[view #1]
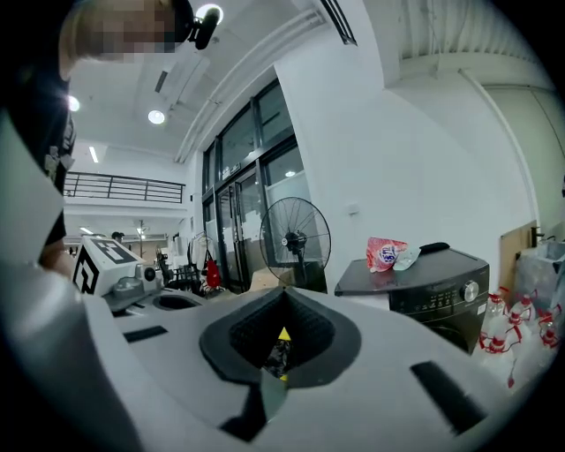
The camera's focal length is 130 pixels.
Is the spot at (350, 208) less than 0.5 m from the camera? No
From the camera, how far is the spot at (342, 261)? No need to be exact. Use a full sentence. The distance between the camera and the spot at (342, 261) comes out to 1.19 m.
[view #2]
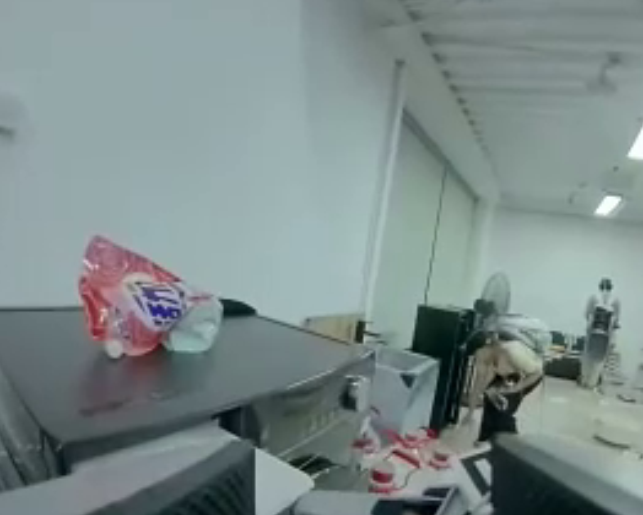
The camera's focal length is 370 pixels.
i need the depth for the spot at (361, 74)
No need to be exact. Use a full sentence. The distance from the camera to the spot at (361, 74) is 2.05 m.
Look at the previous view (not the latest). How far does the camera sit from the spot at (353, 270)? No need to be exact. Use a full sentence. The distance from the camera to the spot at (353, 270) is 0.65 m.
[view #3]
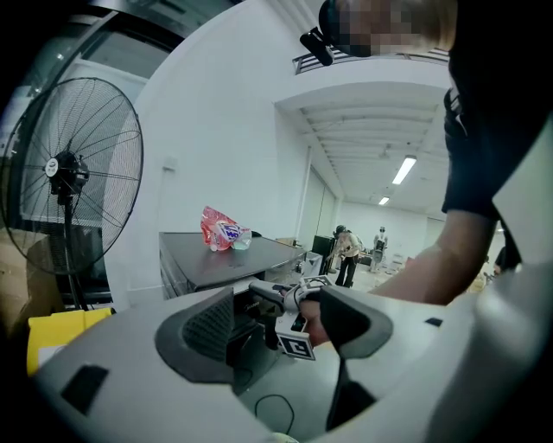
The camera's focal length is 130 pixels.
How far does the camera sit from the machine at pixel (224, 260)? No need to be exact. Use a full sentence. Looking through the camera, the machine at pixel (224, 260) is about 0.39 m away.
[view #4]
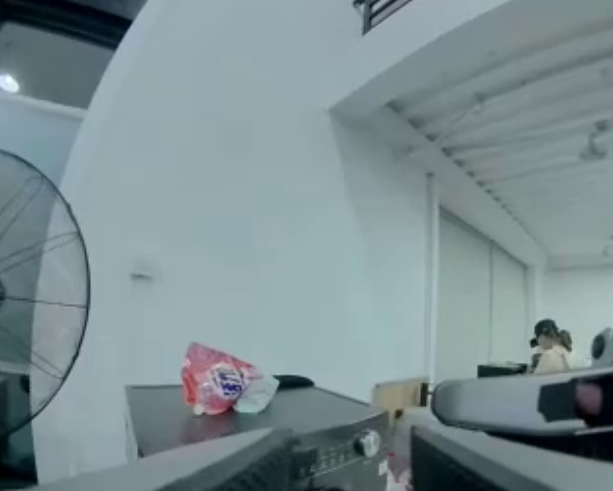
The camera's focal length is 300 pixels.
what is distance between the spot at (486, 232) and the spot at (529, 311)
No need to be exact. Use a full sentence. Measured in 3D, the distance from the spot at (486, 232) to the spot at (529, 311) is 1.74 m.
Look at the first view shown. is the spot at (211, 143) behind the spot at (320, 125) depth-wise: Yes
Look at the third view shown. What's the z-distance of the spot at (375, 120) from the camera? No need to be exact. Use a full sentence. From where the picture was taken, the spot at (375, 120) is about 1.36 m away.
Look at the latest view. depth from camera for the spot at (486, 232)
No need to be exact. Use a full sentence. In camera coordinates, the spot at (486, 232) has a depth of 3.33 m.
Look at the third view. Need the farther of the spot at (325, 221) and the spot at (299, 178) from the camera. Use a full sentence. Of the pair the spot at (325, 221) and the spot at (299, 178), the one farther out is the spot at (325, 221).
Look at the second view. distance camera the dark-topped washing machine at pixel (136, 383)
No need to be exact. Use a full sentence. The dark-topped washing machine at pixel (136, 383) is at a depth of 0.42 m.
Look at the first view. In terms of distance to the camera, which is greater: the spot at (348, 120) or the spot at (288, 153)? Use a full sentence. As for the spot at (348, 120) and the spot at (288, 153), the farther away is the spot at (288, 153).
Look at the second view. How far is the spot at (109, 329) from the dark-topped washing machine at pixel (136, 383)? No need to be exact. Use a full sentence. The direct distance between the spot at (109, 329) and the dark-topped washing machine at pixel (136, 383) works out to 0.13 m.
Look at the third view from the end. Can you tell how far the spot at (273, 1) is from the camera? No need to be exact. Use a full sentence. The depth of the spot at (273, 1) is 1.38 m.
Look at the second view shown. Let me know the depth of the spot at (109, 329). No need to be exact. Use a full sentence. The distance from the camera to the spot at (109, 329) is 0.50 m.
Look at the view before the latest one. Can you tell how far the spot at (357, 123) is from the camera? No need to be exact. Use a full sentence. From the lens, the spot at (357, 123) is about 1.57 m away.
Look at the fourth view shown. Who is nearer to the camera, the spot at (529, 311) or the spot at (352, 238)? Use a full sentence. Depth-wise, of the spot at (529, 311) and the spot at (352, 238), the nearer is the spot at (352, 238).
